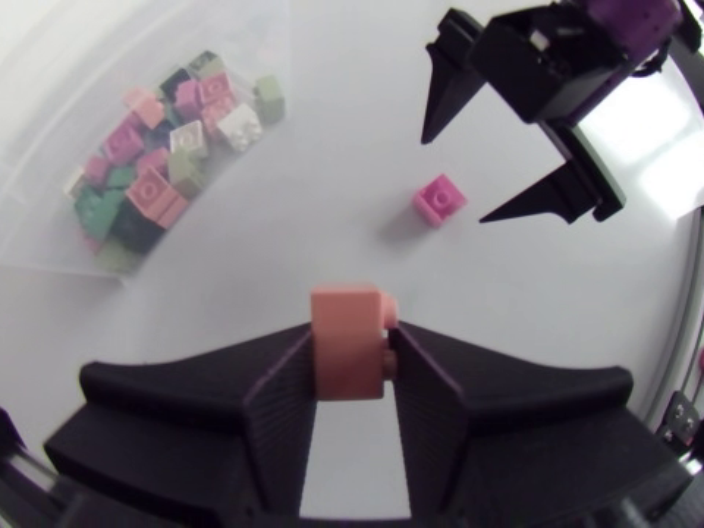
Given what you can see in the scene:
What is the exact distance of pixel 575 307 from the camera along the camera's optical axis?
255mm

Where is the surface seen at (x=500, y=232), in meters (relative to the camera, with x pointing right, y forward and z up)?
(0.130, 0.269, 0.026)

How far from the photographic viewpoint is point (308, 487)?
22.6 centimetres

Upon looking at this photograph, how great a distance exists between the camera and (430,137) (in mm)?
236

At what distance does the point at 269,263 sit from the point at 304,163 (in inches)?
3.66

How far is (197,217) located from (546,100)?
0.273 m

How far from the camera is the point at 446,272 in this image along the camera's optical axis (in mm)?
262

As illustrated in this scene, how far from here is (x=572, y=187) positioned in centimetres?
15.9

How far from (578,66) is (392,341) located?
132 millimetres

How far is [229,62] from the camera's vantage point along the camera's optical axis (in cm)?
17.2

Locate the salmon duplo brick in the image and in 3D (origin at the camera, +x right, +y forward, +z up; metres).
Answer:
(346,330), at (-0.001, 0.085, -0.017)

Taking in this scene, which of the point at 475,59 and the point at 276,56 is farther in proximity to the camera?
the point at 276,56

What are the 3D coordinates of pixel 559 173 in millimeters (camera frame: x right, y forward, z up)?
(121, 162, 51)

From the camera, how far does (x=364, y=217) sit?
271 mm

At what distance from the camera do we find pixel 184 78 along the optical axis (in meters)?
0.151

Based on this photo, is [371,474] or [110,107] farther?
[371,474]

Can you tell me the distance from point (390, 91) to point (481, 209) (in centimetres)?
14.7

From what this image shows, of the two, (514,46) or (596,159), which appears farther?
(596,159)
